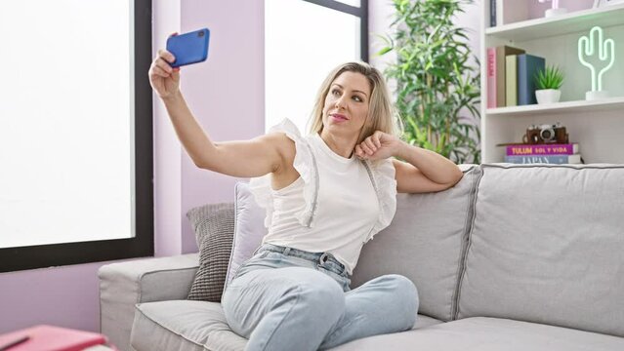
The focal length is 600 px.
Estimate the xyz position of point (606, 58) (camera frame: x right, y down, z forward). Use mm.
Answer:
(1358, -542, 2777)

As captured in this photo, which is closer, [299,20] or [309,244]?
[309,244]

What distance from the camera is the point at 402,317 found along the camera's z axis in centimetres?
149

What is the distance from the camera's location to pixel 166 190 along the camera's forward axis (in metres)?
2.55

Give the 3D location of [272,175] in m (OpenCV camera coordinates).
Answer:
(-0.11, 0.00, 1.72)

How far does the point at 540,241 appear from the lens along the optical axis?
1.60 meters

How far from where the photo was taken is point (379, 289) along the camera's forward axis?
1.53m

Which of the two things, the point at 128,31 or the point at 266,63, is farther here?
the point at 266,63

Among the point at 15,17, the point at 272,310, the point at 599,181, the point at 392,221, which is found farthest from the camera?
the point at 15,17

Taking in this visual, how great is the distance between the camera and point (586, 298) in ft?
4.89

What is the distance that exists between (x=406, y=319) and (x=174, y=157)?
1.37 meters

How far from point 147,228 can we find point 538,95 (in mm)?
1862

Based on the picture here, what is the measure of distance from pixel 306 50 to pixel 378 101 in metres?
1.75

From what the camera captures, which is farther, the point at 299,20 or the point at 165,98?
the point at 299,20

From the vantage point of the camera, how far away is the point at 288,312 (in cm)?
126

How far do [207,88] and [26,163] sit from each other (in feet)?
2.54

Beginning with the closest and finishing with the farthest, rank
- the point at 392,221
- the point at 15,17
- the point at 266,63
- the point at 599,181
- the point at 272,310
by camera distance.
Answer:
the point at 272,310, the point at 599,181, the point at 392,221, the point at 15,17, the point at 266,63

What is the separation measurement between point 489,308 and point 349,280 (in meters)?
0.39

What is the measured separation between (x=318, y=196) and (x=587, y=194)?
0.70 metres

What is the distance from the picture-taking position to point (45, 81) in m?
2.30

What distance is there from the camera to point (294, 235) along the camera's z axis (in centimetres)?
167

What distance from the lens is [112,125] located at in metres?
2.52

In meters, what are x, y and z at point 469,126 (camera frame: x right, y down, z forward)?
(0.85, -0.27, 3.26)
